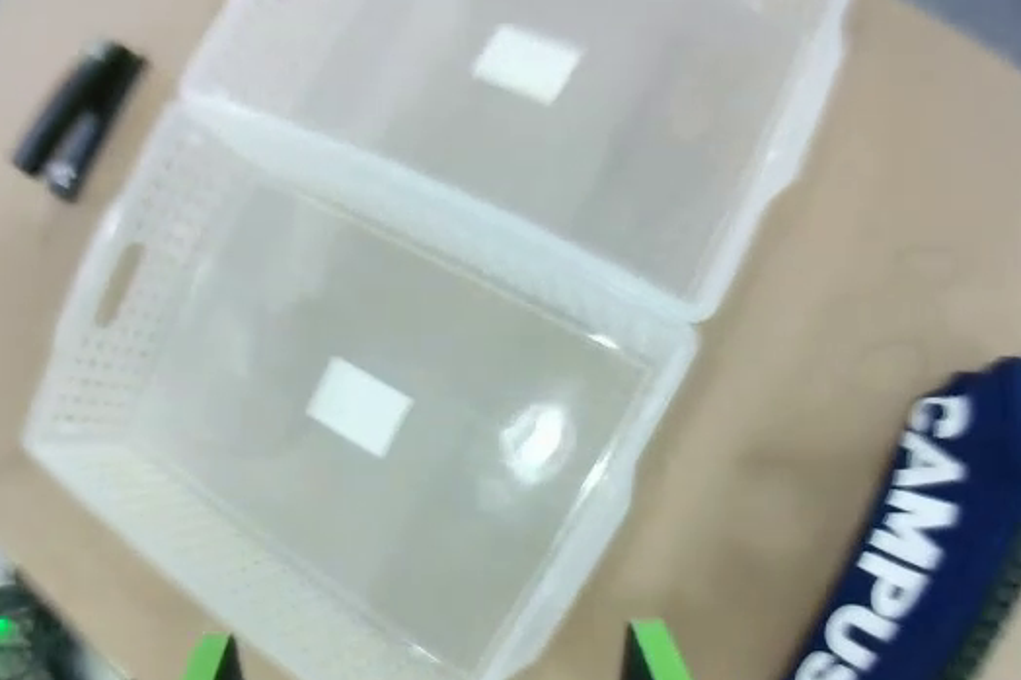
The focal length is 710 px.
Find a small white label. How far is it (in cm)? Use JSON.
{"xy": [353, 404], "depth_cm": 37.2}
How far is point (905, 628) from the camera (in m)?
0.224
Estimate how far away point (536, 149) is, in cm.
34.1
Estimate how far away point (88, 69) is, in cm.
40.1
